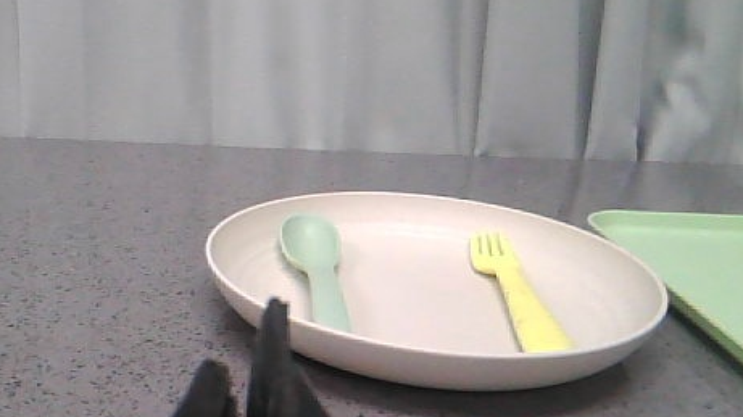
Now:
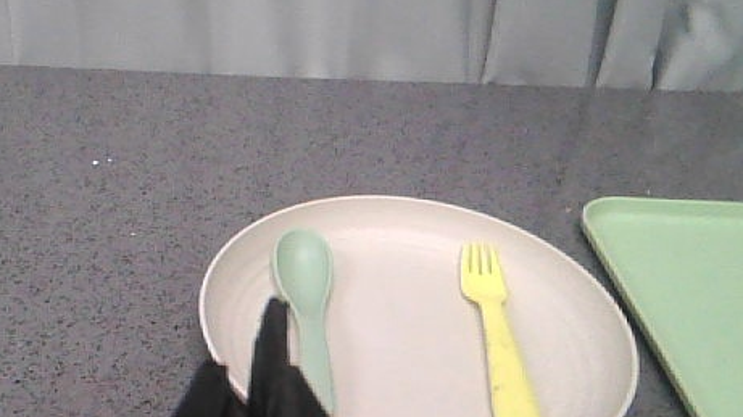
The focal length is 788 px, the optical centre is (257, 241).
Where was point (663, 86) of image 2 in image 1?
[649, 157]
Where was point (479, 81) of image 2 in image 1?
[471, 153]
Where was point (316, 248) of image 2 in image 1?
[323, 228]
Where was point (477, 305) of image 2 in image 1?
[492, 274]
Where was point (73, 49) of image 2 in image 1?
[79, 121]
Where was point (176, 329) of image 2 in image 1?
[180, 294]
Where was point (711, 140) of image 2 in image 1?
[704, 190]
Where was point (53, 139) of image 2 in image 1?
[57, 178]
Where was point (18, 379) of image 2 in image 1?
[11, 323]
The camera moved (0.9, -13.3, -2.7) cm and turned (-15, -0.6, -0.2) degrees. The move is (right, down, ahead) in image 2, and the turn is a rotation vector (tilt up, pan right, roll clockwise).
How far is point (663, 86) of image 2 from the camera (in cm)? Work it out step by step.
Match in image 1: (649, 157)
Lens distortion: small
Corrected for the turn = (649, 157) rotated by (15, 0.6, 0.2) degrees = (686, -62)
Shift in y = -62 - 86 = -148 px
Pixels from centre = -62 - 241 = -303 px
Depth = (focal length · move down - pixels from centre · move ahead) / shift = (788 · (-13.3) - (-303) · (-2.7)) / (-148) = (-10480.4 - 818.1) / (-148) = -11298.5 / (-148) = 76.3 cm
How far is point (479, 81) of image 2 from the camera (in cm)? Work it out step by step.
Match in image 1: (471, 153)
Lens distortion: small
Corrected for the turn = (471, 153) rotated by (15, 0.6, 0.2) degrees = (495, -67)
Shift in y = -67 - 81 = -148 px
Pixels from centre = -67 - 241 = -308 px
Depth = (focal length · move down - pixels from centre · move ahead) / shift = (788 · (-13.3) - (-308) · (-2.7)) / (-148) = (-10480.4 - 831.6) / (-148) = -11312 / (-148) = 76.4 cm
